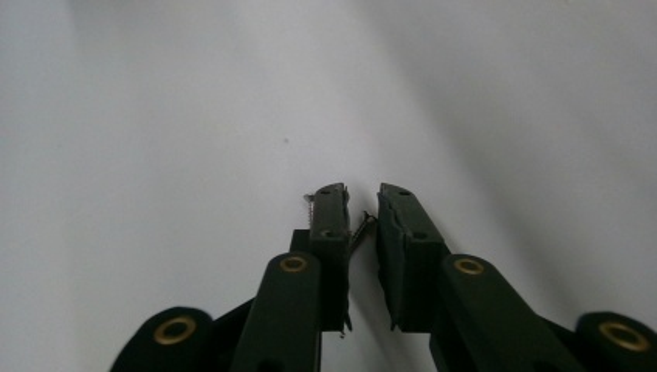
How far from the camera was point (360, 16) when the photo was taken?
14.4cm

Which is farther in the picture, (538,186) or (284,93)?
(284,93)

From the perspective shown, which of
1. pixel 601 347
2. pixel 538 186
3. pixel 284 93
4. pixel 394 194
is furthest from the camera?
pixel 284 93

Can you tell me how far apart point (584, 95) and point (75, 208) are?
0.635 feet

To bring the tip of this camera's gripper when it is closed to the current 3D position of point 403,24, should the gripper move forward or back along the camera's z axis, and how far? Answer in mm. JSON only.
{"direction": "forward", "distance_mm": 27}

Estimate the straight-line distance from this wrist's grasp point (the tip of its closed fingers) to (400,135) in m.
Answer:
0.032

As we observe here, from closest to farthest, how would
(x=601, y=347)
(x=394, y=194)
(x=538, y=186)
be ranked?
(x=601, y=347) → (x=394, y=194) → (x=538, y=186)

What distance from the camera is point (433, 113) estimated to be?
124 mm

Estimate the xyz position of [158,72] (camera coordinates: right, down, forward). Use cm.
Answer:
(-7.4, -5.0, 14.7)

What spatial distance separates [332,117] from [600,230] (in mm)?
95

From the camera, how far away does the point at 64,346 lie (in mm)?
111

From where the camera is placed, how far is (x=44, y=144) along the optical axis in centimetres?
14.0

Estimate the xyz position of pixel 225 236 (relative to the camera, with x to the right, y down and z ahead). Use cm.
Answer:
(-3.6, 1.8, 11.8)

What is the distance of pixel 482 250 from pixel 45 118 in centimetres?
18.2

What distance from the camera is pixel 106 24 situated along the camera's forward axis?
0.160m

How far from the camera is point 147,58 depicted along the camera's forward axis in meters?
0.150

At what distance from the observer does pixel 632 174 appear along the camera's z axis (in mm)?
108

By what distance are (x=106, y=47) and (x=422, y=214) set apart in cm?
16.3

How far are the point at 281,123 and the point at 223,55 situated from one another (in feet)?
0.147

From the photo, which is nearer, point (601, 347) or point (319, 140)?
point (601, 347)

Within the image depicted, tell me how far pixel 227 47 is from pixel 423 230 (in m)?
0.121

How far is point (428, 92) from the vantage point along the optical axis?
0.128 m

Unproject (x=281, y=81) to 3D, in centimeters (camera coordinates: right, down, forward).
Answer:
(-1.9, -4.3, 13.7)

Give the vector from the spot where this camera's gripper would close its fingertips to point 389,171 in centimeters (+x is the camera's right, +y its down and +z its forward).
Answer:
(1.3, -1.2, 0.6)

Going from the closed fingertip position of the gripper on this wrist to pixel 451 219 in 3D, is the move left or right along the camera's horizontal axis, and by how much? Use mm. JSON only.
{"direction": "right", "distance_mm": 32}

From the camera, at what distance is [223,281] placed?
112 millimetres

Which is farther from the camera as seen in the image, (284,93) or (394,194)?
(284,93)
